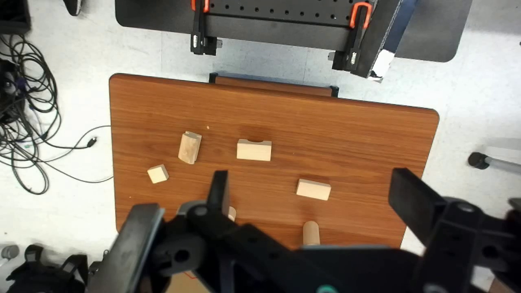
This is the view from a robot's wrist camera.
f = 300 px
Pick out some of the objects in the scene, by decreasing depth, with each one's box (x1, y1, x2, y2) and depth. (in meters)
1. black cable bundle: [0, 35, 112, 195], 1.394 m
2. wooden block: [147, 164, 169, 184], 0.585 m
3. wooden cylinder: [303, 221, 320, 245], 0.579 m
4. wooden block: [296, 179, 331, 200], 0.568 m
5. wooden block: [236, 139, 272, 161], 0.543 m
6. wooden block: [178, 131, 202, 164], 0.541 m
7. black perforated metal plate: [114, 0, 472, 62], 0.499 m
8. orange black clamp: [332, 2, 372, 72], 0.496 m

